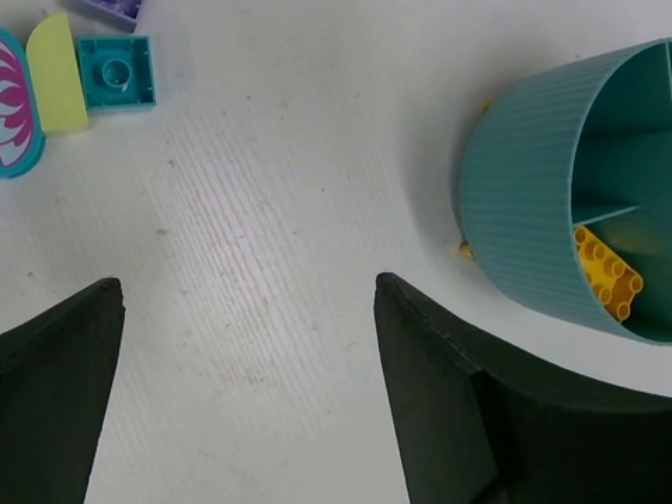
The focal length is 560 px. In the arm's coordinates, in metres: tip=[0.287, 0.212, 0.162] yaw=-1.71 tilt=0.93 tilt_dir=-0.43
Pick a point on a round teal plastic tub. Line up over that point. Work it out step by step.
Round teal plastic tub: at (546, 212)
Spot straight below the gripper: (161, 256)
Gap right in the picture ~ 0.160 m
Gap up in the picture ~ 0.018 m
Picture right, in the arm's axes = (cos(yaw), sin(yaw)) = (cos(-1.71), sin(-1.71)) = (-0.139, -0.990)
Picture up, in the arm's axes = (-sin(yaw), cos(yaw)) = (0.990, -0.139)
Move = gap right * picture right + gap up * picture up = 0.160 * (-0.139, -0.990) + 0.018 * (0.990, -0.139) = (-0.004, -0.161) m
New position = tip + move = (0.287, 0.212) + (-0.004, -0.161) = (0.283, 0.051) m
Length of the move = sqrt((-0.004)**2 + (-0.161)**2) = 0.161 m
Lined up to begin with (within 0.02 m)? 0.161 >= 0.02, so no
